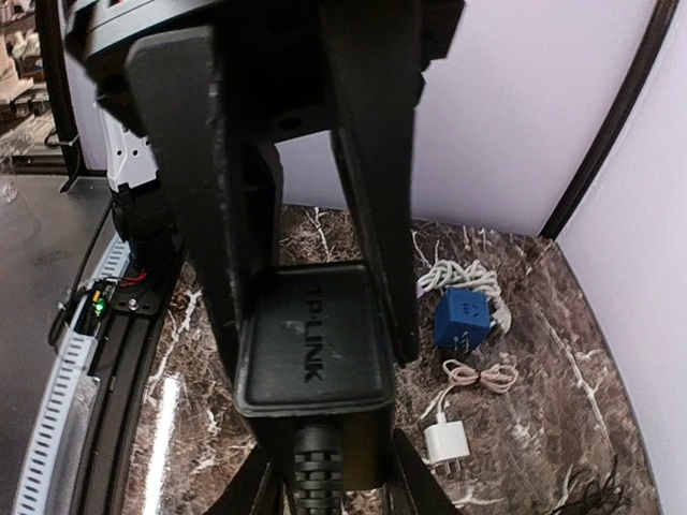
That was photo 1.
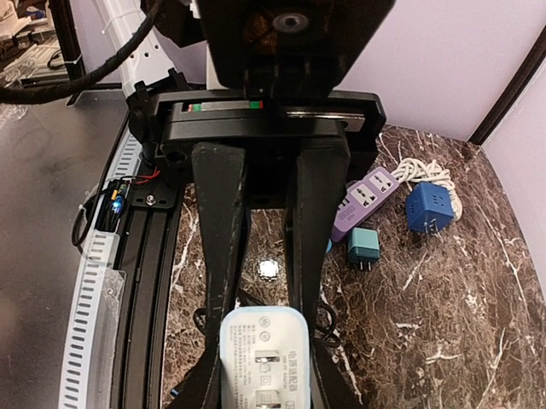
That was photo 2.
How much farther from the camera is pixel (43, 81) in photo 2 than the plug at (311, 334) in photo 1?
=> 477 mm.
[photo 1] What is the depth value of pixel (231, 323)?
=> ~69 mm.
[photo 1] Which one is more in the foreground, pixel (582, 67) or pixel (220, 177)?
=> Pixel (220, 177).
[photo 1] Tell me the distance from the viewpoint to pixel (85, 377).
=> ~350 mm.
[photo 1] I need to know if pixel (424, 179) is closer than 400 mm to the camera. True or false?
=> False.
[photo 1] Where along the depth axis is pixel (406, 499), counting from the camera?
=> ~58 mm.
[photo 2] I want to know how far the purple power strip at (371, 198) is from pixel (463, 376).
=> ~312 mm.
